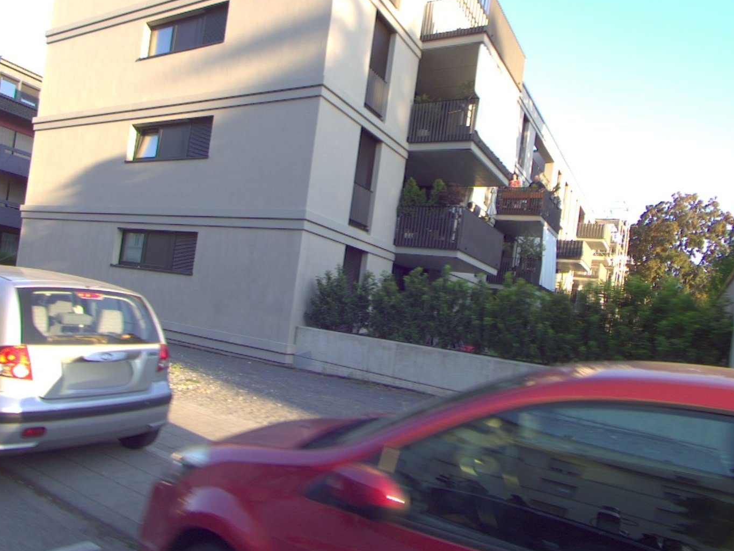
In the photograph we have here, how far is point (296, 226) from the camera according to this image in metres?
11.8

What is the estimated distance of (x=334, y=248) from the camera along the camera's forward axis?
504 inches

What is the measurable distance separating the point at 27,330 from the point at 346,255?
10323mm

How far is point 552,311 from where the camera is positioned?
9.29 m

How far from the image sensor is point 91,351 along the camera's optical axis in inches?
153

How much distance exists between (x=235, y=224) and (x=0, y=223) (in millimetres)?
22673

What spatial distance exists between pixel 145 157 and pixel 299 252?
671cm

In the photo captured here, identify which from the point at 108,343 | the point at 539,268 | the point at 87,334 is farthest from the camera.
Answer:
the point at 539,268

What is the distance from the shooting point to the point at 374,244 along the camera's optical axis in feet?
46.8

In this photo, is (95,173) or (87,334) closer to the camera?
(87,334)

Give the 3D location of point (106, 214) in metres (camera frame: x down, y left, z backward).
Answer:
(-1.69, 7.58, -15.50)

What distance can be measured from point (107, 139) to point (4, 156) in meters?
17.0

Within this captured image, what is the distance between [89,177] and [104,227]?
181 cm

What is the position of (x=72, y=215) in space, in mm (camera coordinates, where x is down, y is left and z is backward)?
(-1776, 9050, -16371)

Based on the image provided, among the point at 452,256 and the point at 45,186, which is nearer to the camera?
the point at 452,256

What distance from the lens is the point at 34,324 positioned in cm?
385

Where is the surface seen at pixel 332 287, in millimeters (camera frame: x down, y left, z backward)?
(267, 762, -11590)

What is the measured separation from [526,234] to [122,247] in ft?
58.2

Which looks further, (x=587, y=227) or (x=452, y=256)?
(x=587, y=227)

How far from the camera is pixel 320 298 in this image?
11.9m

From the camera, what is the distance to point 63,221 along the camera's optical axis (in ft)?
54.8

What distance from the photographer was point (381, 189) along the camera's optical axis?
14.5 metres

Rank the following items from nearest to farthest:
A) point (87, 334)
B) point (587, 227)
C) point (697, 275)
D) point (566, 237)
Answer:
point (87, 334)
point (566, 237)
point (587, 227)
point (697, 275)
